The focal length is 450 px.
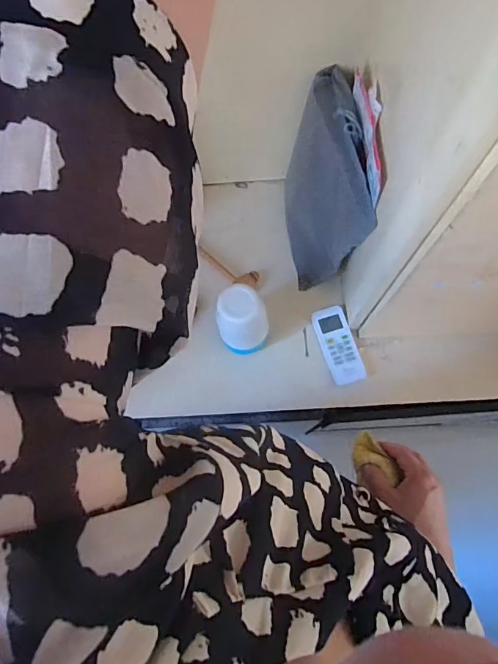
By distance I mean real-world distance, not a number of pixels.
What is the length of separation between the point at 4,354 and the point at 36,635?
60mm

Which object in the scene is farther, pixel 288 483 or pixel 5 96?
pixel 288 483

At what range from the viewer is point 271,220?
2.871 feet

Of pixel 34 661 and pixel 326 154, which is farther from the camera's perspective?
pixel 326 154

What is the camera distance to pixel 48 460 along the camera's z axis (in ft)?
0.351

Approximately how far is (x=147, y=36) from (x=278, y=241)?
773 mm

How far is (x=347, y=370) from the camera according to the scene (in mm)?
748

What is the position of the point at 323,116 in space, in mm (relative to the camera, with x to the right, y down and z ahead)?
(101, -294, 612)

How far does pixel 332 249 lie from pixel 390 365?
22.9 cm

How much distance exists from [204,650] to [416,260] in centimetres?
42.6

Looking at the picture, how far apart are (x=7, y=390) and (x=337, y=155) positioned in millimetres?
580

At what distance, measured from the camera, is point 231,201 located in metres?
0.886

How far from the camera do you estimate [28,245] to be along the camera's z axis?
4.05 inches

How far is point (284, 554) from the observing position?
21.2cm

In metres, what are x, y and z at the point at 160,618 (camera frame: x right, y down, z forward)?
(-0.026, 0.084, 0.134)

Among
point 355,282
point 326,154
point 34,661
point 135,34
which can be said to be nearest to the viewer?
point 34,661

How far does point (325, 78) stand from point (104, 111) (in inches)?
23.87

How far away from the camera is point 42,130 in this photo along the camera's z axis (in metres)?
0.104

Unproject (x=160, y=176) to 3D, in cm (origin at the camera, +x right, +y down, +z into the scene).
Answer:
(-2.3, -4.0, 11.7)

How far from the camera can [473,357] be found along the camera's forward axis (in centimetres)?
75.2

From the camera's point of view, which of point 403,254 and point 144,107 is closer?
point 144,107

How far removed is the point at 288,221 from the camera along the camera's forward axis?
81.4 centimetres

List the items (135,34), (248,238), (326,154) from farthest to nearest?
(248,238) → (326,154) → (135,34)
